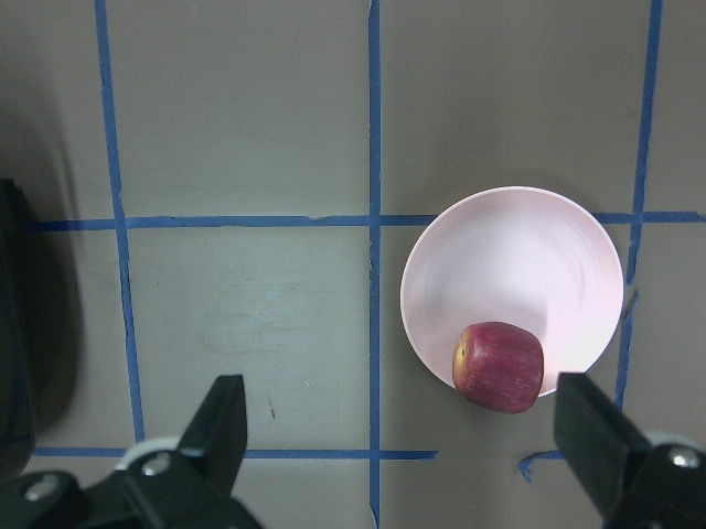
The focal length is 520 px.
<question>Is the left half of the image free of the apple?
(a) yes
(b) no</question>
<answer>a</answer>
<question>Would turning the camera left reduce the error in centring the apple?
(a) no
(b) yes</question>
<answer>a</answer>
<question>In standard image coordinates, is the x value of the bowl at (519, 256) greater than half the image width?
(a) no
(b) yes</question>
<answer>b</answer>
